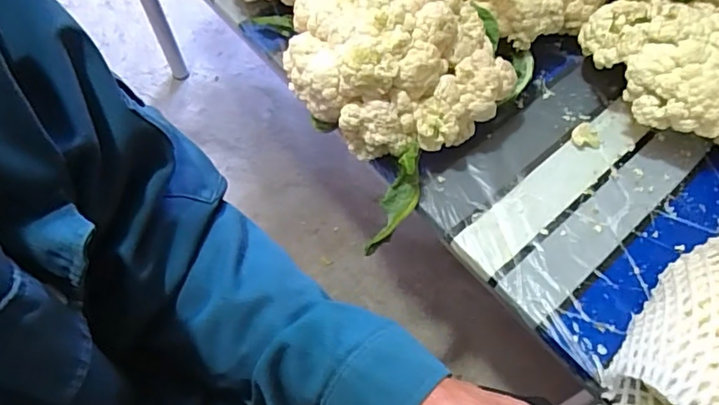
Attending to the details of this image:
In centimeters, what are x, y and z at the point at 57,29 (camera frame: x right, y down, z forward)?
(-13.8, -8.0, 27.0)

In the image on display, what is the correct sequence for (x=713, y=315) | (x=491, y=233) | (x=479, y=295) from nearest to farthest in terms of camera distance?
(x=713, y=315), (x=491, y=233), (x=479, y=295)

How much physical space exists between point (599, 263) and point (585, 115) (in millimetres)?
163

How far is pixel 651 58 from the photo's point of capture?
1.543 ft

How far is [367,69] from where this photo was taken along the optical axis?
1.478ft

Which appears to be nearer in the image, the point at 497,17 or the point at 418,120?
the point at 418,120

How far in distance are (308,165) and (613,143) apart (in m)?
0.589

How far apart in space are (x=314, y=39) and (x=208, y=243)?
0.241 meters

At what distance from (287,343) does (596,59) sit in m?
0.396

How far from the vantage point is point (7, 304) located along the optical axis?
9.10 inches

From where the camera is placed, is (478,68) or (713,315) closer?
(713,315)

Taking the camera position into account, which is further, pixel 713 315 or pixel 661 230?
pixel 661 230

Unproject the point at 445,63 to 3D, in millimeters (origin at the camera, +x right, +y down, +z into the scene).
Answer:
(77, -122, 481)

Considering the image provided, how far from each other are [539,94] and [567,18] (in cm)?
8.0

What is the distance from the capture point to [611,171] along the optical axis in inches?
20.76

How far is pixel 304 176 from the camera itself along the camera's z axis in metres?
0.999

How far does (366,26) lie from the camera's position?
46.4cm

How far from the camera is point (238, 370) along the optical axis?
0.332 meters

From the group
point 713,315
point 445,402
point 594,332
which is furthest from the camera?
point 594,332

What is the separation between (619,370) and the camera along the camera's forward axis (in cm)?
39.1

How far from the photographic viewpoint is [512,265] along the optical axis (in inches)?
19.10

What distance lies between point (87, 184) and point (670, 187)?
495 millimetres

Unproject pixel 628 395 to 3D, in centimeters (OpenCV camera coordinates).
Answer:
(21.2, 15.1, 41.9)
